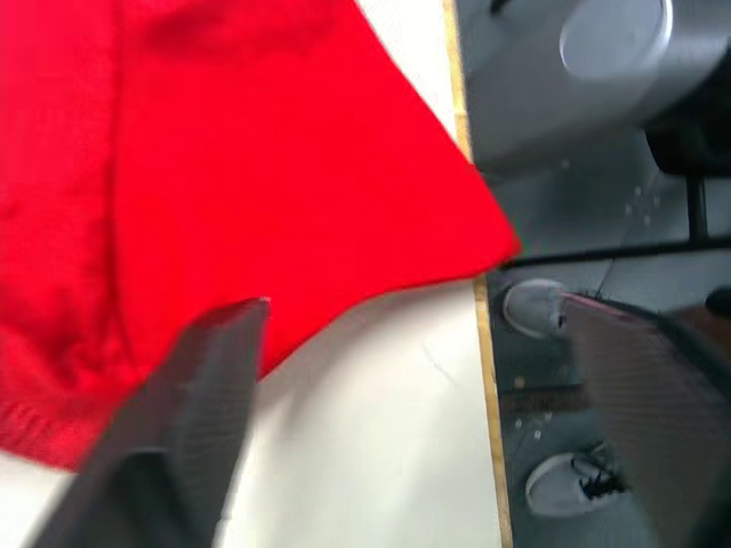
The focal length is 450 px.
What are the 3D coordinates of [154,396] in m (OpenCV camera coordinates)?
(-0.029, 0.017, 0.062)

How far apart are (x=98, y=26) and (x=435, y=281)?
0.401 ft

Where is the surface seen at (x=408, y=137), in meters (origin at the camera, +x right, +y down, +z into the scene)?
(0.014, -0.044, 0.147)

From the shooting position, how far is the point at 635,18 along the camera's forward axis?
226 mm

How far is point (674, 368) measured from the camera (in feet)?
0.22

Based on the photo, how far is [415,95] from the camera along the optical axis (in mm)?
147

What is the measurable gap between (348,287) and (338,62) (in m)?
0.07

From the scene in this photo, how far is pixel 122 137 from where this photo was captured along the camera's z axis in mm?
126

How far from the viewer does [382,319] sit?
5.83 inches

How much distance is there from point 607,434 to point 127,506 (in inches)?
3.24

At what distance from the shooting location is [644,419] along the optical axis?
0.239 ft

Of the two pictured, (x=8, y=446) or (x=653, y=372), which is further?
(x=8, y=446)

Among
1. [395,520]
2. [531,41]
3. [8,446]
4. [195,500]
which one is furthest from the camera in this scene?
[531,41]

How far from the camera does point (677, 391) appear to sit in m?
0.07

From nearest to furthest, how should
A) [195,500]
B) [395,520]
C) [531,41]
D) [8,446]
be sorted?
[195,500], [8,446], [395,520], [531,41]

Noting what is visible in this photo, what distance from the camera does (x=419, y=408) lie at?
15.4cm

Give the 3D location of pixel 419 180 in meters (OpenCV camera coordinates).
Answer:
(0.017, -0.030, 0.146)

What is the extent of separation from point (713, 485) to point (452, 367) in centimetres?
9.5

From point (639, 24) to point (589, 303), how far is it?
0.21m

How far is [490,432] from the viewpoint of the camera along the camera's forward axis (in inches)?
6.26

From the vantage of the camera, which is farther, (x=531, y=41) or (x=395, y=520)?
(x=531, y=41)

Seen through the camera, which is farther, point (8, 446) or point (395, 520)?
point (395, 520)

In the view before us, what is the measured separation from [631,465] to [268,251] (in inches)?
3.98
